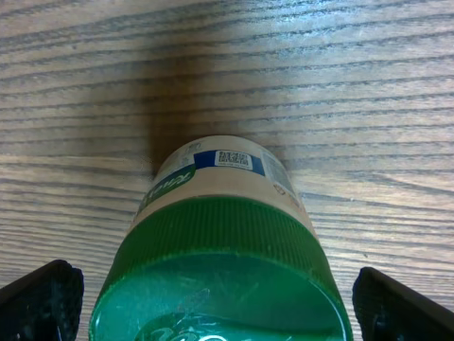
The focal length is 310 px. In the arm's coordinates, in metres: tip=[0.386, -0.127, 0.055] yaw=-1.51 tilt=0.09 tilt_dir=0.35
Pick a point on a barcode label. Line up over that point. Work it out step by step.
Barcode label: pixel (228, 159)
Going straight down, the gripper lands at: (212, 280)
Offset right in the picture ≈ 0.004 m
Offset up in the picture ≈ 0.030 m
Picture right, in the arm's axes = (cos(yaw), sin(yaw)) = (cos(-1.51), sin(-1.51)) = (0.061, -0.998)
Picture up, in the arm's axes = (-sin(yaw), cos(yaw)) = (0.998, 0.061)
Move = offset right × picture right + offset up × picture up = 0.004 × (0.061, -0.998) + 0.030 × (0.998, 0.061) = (0.030, -0.002) m
New position = tip + move = (0.386, -0.127) + (0.030, -0.002) = (0.416, -0.129) m
Length of the move = √(0.030² + (-0.002)²) = 0.030 m
Lined up already (within 0.02 m)? 0.030 ≥ 0.02, so no
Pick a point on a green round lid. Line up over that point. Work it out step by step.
Green round lid: pixel (219, 276)
Going straight down, the gripper lands at: (212, 280)
Offset right in the picture ≈ 0.002 m
Offset up in the picture ≈ 0.020 m
Picture right, in the arm's axes = (cos(yaw), sin(yaw)) = (cos(-1.51), sin(-1.51)) = (0.061, -0.998)
Picture up, in the arm's axes = (-sin(yaw), cos(yaw)) = (0.998, 0.061)
Move = offset right × picture right + offset up × picture up = 0.002 × (0.061, -0.998) + 0.020 × (0.998, 0.061) = (0.020, -0.001) m
New position = tip + move = (0.386, -0.127) + (0.020, -0.001) = (0.406, -0.128) m
Length of the move = √(0.020² + (-0.001)²) = 0.02002 m
Lined up already (within 0.02 m)? 0.02002 ≥ 0.02, so no
